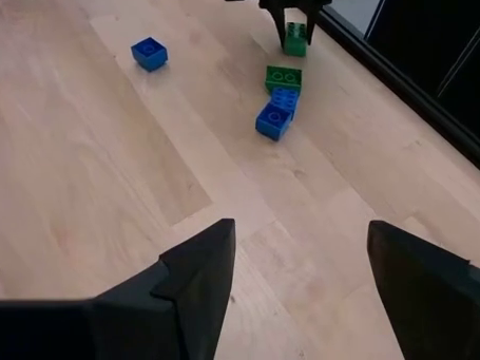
Question: Which side of the image centre is crowded by the blue block @ <149, 52>, right or left?
Options: right | left
Answer: left

Question: Would sliding the blue block @ <149, 52> a little rightward in the image bring it nearer to the green studded plastic brick @ <283, 76>?
Options: no | yes
Answer: yes

